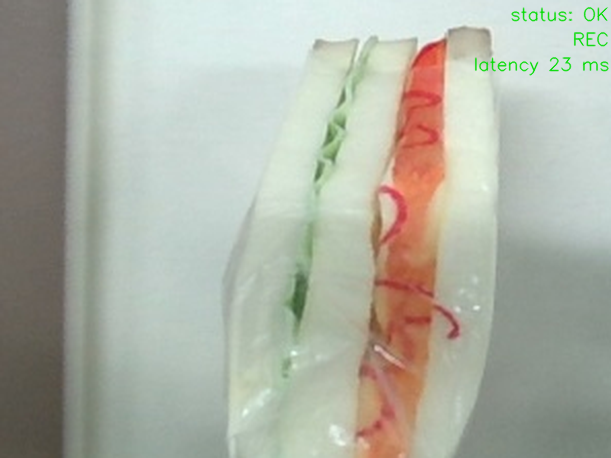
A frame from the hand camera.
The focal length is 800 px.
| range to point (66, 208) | 29.1 cm |
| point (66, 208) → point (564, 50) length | 17.8 cm |
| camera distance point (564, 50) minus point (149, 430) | -4.5 cm |
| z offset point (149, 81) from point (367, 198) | 12.4 cm |
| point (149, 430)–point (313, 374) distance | 18.1 cm |
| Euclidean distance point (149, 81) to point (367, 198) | 14.6 cm |
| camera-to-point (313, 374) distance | 13.4 cm |
